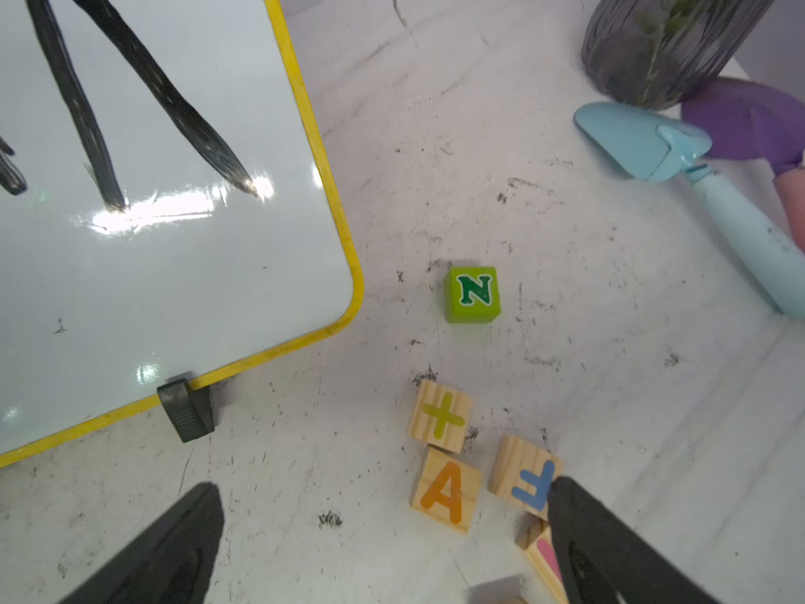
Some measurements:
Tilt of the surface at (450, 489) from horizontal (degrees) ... 1
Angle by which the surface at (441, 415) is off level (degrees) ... 1
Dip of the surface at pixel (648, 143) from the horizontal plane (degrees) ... 28
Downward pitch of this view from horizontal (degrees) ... 69
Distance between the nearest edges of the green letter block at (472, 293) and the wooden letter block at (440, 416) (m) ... 0.038
